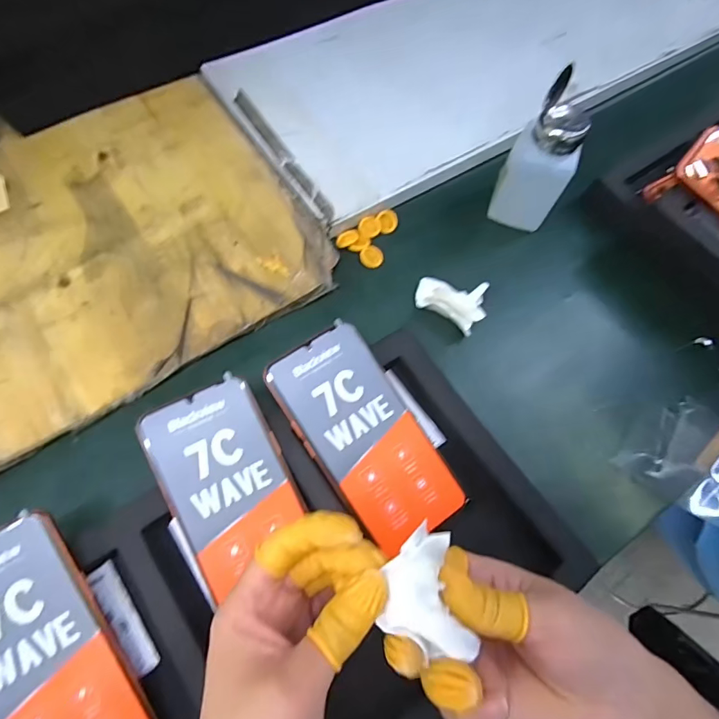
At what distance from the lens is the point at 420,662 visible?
0.180m

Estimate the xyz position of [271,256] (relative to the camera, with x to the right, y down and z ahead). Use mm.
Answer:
(-79, -91, 386)

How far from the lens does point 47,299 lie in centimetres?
36.6

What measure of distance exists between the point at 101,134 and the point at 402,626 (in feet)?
1.643

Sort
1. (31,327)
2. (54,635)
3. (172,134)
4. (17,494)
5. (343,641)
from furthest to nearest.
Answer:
(172,134) → (31,327) → (17,494) → (54,635) → (343,641)

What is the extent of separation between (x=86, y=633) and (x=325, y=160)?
41.5 cm

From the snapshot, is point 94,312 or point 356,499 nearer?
point 356,499

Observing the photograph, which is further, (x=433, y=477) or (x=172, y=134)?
(x=172, y=134)

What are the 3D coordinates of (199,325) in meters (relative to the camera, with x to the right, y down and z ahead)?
(-0.132, -0.028, 0.359)

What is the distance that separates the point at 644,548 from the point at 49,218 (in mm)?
1268

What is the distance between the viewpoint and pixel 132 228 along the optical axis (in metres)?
0.392

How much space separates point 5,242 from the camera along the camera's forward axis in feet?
1.272

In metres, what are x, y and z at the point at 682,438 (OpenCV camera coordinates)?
(0.274, 0.067, 0.368)

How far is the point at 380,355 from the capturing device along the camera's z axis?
0.341 meters

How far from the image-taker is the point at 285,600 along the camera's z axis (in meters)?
0.209

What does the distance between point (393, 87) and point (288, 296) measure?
293 millimetres

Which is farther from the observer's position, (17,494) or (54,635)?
(17,494)

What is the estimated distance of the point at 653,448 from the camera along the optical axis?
0.368 metres

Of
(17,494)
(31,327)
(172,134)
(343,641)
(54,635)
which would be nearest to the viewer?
(343,641)

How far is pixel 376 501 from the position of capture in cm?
30.3

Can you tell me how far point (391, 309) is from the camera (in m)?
0.393

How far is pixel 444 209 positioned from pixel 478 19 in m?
0.285

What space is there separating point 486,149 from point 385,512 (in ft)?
1.169
